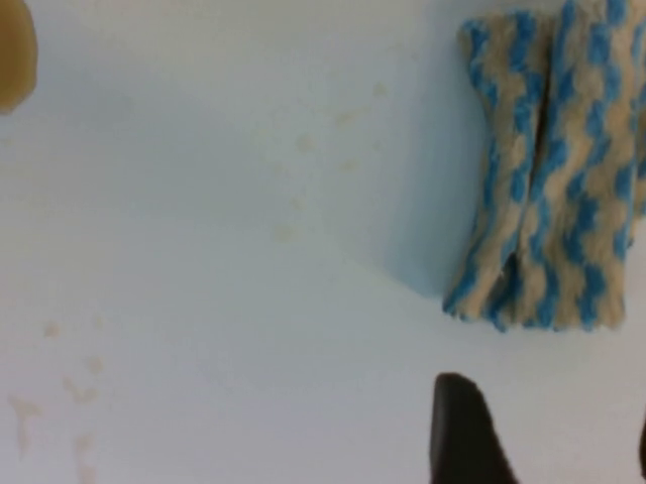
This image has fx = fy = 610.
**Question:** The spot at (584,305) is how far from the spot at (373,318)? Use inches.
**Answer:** roughly 3.0 inches

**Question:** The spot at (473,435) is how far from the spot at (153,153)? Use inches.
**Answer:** roughly 7.4 inches

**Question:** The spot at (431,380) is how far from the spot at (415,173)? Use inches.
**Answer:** roughly 3.2 inches

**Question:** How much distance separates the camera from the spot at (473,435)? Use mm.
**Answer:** roughly 89 millimeters

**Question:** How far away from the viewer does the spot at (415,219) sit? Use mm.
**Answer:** roughly 241 millimeters

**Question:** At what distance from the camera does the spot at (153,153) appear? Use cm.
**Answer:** roughly 24.1 centimeters

